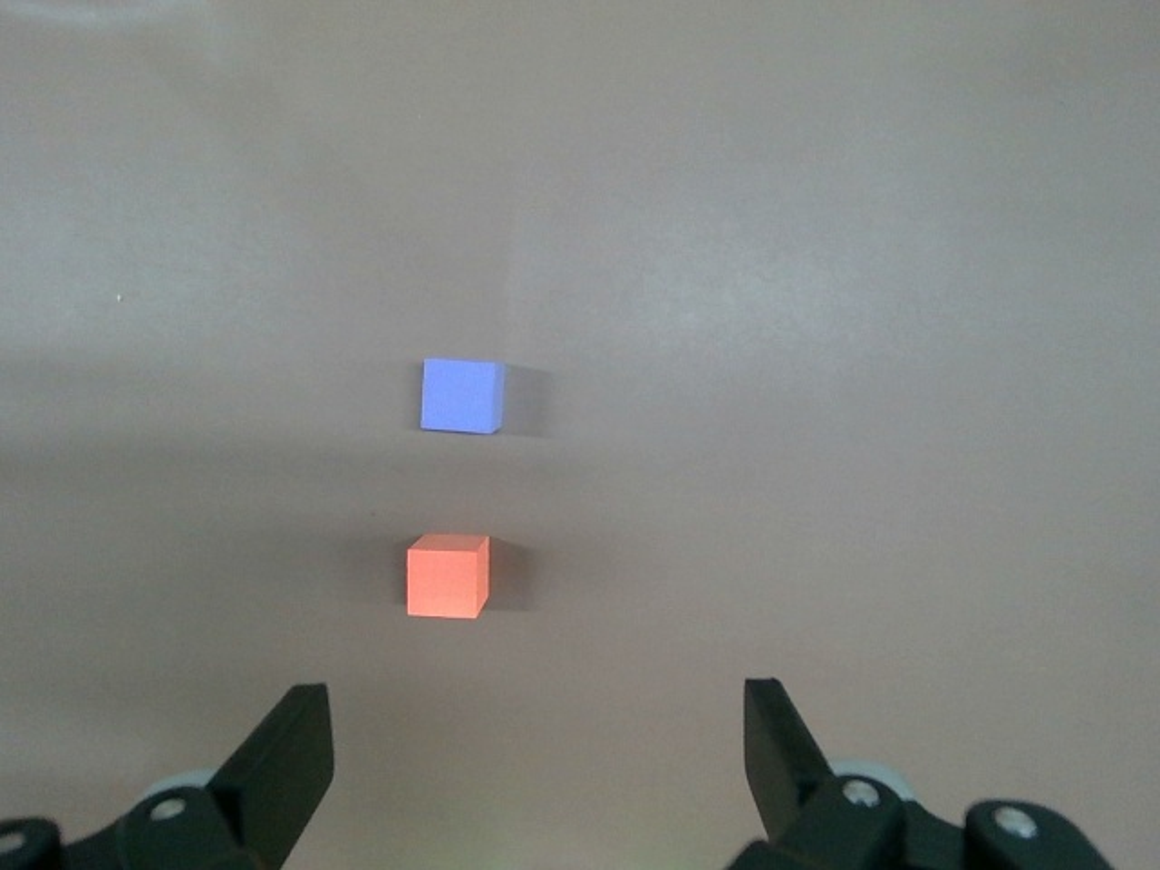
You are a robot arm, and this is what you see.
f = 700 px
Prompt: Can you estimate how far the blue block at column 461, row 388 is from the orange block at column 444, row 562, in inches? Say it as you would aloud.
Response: six inches

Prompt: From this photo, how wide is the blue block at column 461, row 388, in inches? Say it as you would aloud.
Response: three inches

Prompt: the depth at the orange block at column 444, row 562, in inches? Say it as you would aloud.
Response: twenty-four inches

